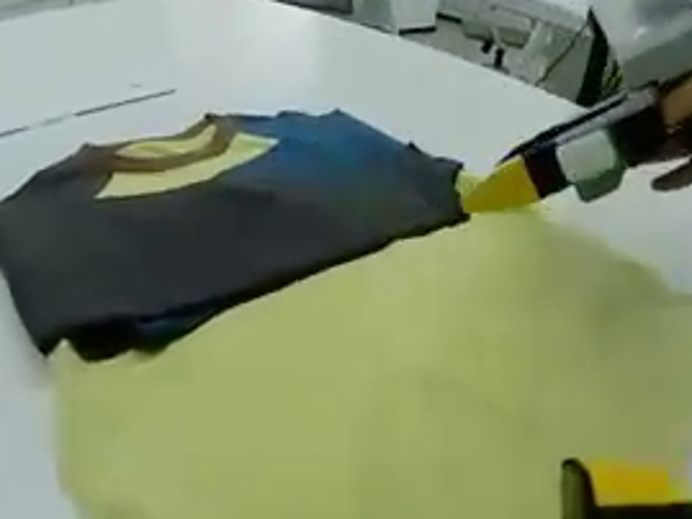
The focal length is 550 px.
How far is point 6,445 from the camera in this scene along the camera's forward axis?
178mm

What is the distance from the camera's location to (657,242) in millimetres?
395

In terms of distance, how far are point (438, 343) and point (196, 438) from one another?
129 millimetres

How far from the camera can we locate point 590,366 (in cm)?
27.1

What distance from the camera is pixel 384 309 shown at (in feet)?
0.939

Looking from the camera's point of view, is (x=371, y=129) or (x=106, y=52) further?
(x=106, y=52)

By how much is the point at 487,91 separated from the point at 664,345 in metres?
0.448

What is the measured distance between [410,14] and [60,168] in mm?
4543

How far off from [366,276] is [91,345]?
0.154 m

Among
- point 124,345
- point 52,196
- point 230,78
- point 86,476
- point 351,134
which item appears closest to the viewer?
point 86,476

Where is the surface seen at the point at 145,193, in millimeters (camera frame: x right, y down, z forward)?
(-132, -44, 341)

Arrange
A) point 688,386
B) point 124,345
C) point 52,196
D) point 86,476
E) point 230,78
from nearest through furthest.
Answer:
1. point 86,476
2. point 124,345
3. point 688,386
4. point 52,196
5. point 230,78

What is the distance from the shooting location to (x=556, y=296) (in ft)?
1.038

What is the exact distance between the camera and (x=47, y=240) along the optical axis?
0.919 ft

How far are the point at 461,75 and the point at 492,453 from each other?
0.581 meters

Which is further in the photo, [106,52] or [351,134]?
[106,52]

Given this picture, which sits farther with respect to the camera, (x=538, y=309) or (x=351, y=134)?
(x=351, y=134)

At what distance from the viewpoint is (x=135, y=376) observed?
0.221 m

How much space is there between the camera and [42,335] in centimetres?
21.5

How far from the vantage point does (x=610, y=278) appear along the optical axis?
0.341m

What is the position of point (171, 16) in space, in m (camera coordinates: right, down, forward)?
(-0.289, -0.422, 0.834)

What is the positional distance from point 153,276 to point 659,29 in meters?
0.303

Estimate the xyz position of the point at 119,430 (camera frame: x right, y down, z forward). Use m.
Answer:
(-0.089, 0.070, 0.197)
